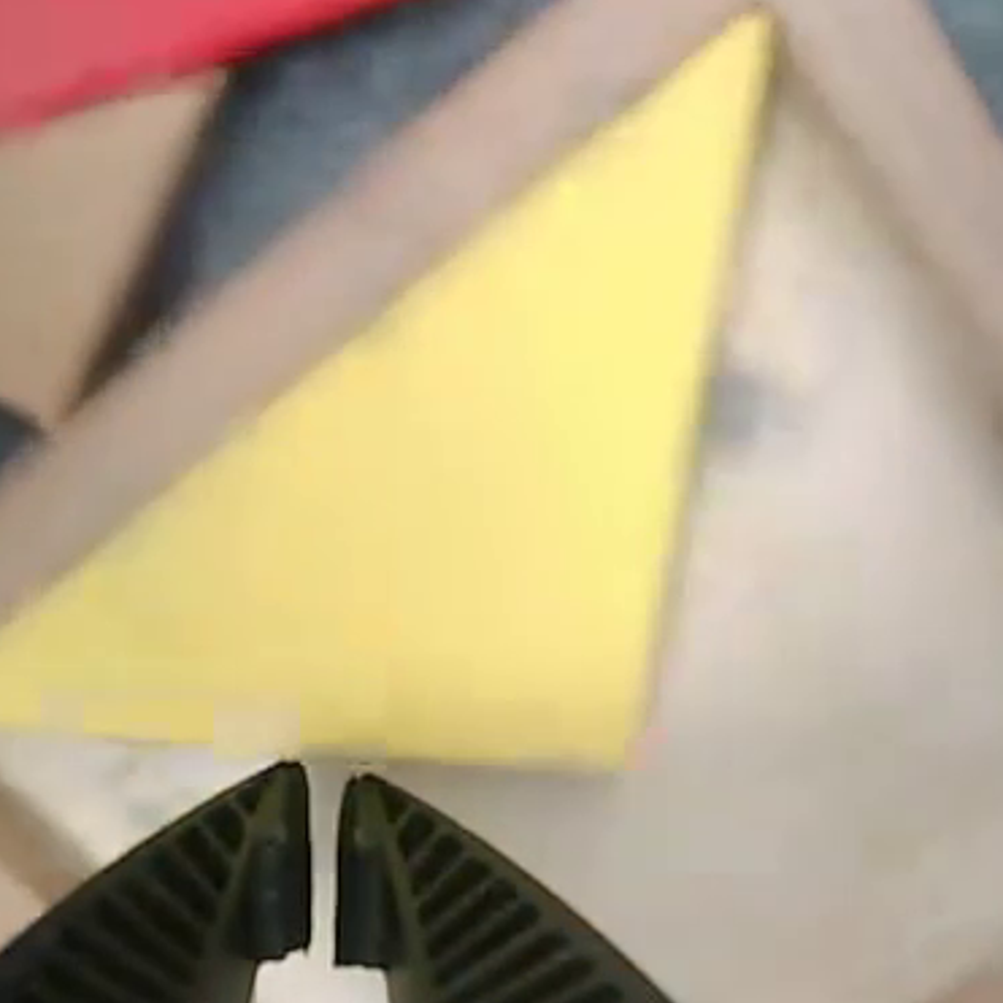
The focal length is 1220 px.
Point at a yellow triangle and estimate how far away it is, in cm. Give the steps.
Pixel: (444, 533)
Endpoints: (334, 358), (638, 731)
Size in the image = √((638 − 334)² + (731 − 358)²) = 481 px
Physical size ≈ 4.9 cm
Depth = focal length × physical size / size in the image = 1220 × 4.9 / 481 = 12.4 cm
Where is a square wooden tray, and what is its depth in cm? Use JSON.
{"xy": [306, 274], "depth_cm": 11.4}
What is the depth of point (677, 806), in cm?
13.3
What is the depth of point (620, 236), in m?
0.113
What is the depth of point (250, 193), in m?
0.113
